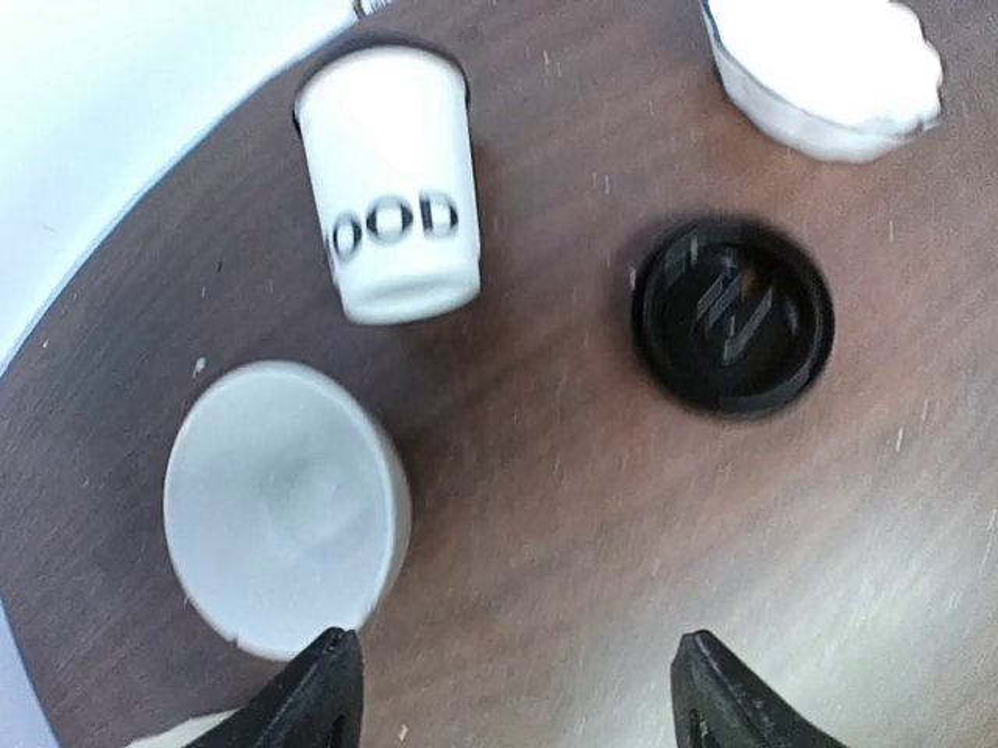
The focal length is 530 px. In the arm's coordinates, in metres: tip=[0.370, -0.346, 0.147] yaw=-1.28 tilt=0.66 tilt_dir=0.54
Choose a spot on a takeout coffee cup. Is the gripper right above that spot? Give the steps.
Takeout coffee cup: at (382, 109)
Where the gripper would land: (574, 572)
Offset right in the picture ≈ -0.068 m
Offset up in the picture ≈ 0.184 m
Picture right, in the arm's axes = (cos(yaw), sin(yaw)) = (cos(-1.28), sin(-1.28)) = (0.287, -0.958)
Picture up, in the arm's axes = (-sin(yaw), cos(yaw)) = (0.958, 0.287)
Move = offset right * picture right + offset up * picture up = -0.068 * (0.287, -0.958) + 0.184 * (0.958, 0.287) = (0.157, 0.118) m
New position = tip + move = (0.370, -0.346) + (0.157, 0.118) = (0.527, -0.228) m
Length of the move = sqrt(0.157^2 + 0.118^2) = 0.196 m
Lined up (within 0.02 m)? 0.196 >= 0.02, so no
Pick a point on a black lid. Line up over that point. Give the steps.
Black lid: at (733, 312)
Where the gripper would land: (574, 572)
Offset right in the picture ≈ 0.073 m
Offset up in the picture ≈ 0.113 m
Picture right, in the arm's axes = (cos(yaw), sin(yaw)) = (cos(-1.28), sin(-1.28)) = (0.287, -0.958)
Picture up, in the arm's axes = (-sin(yaw), cos(yaw)) = (0.958, 0.287)
Move = offset right * picture right + offset up * picture up = 0.073 * (0.287, -0.958) + 0.113 * (0.958, 0.287) = (0.129, -0.038) m
New position = tip + move = (0.370, -0.346) + (0.129, -0.038) = (0.499, -0.384) m
Length of the move = sqrt(0.129^2 + (-0.038)^2) = 0.134 m
Lined up already (within 0.02 m)? 0.134 >= 0.02, so no
